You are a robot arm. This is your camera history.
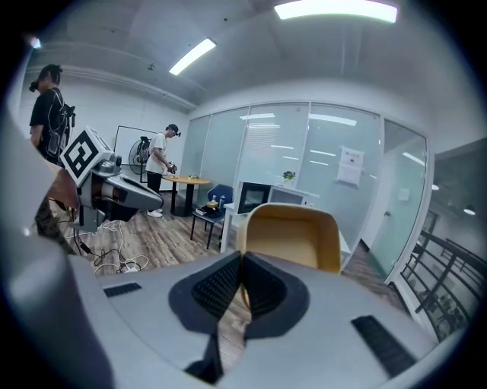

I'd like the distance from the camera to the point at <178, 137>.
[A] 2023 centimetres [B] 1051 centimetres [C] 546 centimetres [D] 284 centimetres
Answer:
[D] 284 centimetres
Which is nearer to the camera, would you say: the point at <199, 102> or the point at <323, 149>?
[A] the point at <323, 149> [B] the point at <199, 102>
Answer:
[A] the point at <323, 149>
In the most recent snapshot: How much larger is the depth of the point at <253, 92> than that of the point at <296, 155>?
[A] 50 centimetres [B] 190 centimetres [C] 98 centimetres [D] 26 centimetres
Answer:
[D] 26 centimetres
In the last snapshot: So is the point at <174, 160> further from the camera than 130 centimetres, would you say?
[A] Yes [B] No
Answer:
[A] Yes
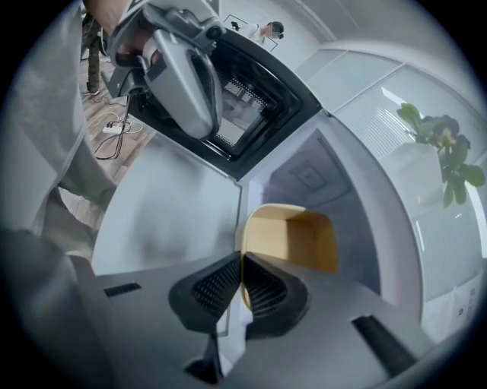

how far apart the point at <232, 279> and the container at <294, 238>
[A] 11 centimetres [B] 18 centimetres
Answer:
[A] 11 centimetres
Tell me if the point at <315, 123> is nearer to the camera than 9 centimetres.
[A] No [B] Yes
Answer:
[A] No
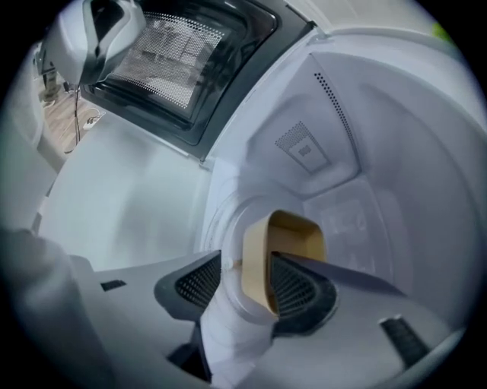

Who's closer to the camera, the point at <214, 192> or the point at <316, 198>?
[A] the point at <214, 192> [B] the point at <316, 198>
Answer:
[A] the point at <214, 192>
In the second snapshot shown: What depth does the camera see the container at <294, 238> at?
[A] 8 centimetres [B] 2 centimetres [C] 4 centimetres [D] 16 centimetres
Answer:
[D] 16 centimetres
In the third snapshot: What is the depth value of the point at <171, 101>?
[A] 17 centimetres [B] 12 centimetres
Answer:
[B] 12 centimetres
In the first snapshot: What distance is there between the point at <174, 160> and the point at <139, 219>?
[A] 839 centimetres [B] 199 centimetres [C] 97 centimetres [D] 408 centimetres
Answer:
[B] 199 centimetres
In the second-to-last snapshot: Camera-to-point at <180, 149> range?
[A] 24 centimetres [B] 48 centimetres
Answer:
[A] 24 centimetres
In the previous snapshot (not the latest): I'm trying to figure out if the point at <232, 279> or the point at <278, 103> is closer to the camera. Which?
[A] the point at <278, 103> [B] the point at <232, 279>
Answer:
[B] the point at <232, 279>
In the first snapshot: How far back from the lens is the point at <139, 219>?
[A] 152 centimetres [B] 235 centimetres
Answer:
[A] 152 centimetres
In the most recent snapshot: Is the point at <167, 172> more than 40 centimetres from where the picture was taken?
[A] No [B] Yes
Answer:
[A] No
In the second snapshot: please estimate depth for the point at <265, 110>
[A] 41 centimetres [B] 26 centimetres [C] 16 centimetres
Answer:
[C] 16 centimetres
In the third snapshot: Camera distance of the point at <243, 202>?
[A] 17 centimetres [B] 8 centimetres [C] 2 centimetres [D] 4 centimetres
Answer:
[A] 17 centimetres
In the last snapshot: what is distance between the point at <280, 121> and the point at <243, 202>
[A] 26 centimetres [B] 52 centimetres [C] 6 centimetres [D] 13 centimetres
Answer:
[D] 13 centimetres
